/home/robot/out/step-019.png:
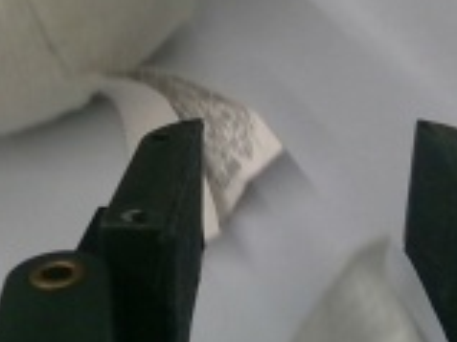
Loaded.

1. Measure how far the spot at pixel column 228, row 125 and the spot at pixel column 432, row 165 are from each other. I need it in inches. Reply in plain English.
Straight line: 5.4 in.
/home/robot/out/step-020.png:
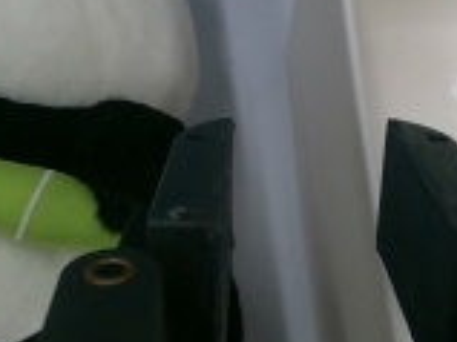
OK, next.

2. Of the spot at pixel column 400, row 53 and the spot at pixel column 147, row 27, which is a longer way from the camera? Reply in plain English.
The farther one is the spot at pixel column 400, row 53.
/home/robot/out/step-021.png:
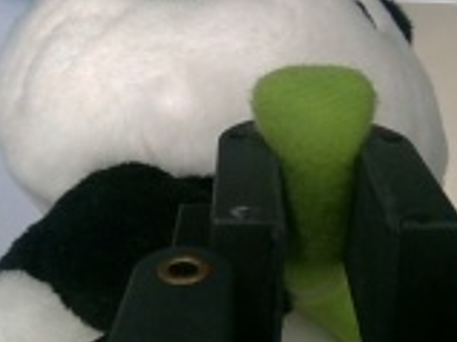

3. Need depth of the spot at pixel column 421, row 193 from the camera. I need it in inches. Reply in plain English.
About 3.2 in.
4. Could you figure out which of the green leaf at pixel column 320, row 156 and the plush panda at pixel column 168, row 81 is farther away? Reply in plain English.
It's the plush panda.
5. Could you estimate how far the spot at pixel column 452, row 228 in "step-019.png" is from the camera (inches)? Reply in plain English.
Depth: 3.4 in.
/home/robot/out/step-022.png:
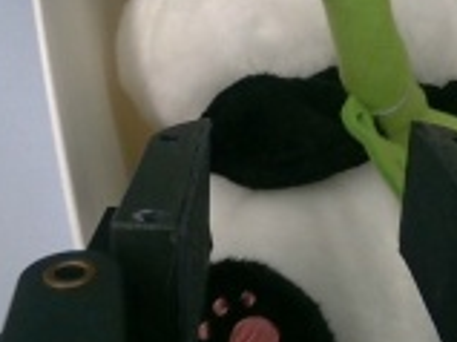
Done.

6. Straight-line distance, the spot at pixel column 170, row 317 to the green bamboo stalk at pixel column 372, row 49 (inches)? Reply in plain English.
Roughly 3.8 in.
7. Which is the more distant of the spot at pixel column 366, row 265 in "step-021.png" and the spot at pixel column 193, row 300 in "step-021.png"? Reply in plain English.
I think the spot at pixel column 366, row 265 in "step-021.png".
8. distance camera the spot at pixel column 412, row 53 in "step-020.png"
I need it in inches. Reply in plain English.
Approximately 10.9 in.
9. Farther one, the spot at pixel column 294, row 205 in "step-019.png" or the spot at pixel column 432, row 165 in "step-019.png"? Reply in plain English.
The spot at pixel column 294, row 205 in "step-019.png" is the farther one.
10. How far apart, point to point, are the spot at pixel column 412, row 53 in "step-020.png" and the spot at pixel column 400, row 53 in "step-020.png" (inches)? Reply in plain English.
approx 0.2 in
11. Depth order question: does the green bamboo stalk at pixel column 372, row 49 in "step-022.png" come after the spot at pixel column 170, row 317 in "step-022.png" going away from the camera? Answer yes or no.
yes
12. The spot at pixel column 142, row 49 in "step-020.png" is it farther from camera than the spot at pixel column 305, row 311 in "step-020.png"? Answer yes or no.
no
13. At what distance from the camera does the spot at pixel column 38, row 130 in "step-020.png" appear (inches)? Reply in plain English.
Somewhere near 7.0 in.
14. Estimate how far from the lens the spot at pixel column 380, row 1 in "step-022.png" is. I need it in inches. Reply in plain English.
It's about 5.4 in away.
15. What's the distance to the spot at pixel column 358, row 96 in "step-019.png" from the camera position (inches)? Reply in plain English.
That's 9.0 in.
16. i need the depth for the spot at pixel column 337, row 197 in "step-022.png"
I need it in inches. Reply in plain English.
6.9 in or so.
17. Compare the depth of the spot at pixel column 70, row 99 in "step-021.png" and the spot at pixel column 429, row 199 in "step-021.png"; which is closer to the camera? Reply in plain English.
Closer: the spot at pixel column 429, row 199 in "step-021.png"
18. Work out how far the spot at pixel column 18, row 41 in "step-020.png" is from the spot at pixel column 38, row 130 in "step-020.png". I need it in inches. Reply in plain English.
It's about 1.0 in.
